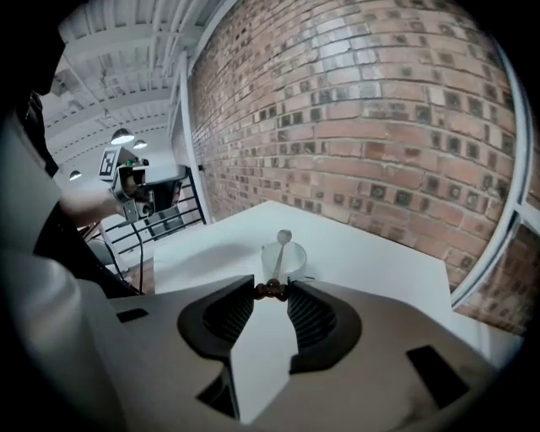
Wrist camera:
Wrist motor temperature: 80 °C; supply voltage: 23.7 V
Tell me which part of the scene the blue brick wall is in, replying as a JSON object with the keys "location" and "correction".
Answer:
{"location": "behind the table, toward the right", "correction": "the brick wall is reddish-brown, not blue"}
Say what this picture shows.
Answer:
A black-fingered gripper faces a white table with a small pale cup on it, beside a brick wall, with someone's arm and another device at the left.
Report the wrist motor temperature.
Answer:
80 °C
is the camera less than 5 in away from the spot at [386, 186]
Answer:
No.
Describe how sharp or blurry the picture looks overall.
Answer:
Somewhat soft and blurry
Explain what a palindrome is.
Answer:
A palindrome is a word or phrase that reads the same forwards and backwards, such as "level".
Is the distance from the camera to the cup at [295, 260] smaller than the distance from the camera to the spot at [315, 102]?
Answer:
Yes.
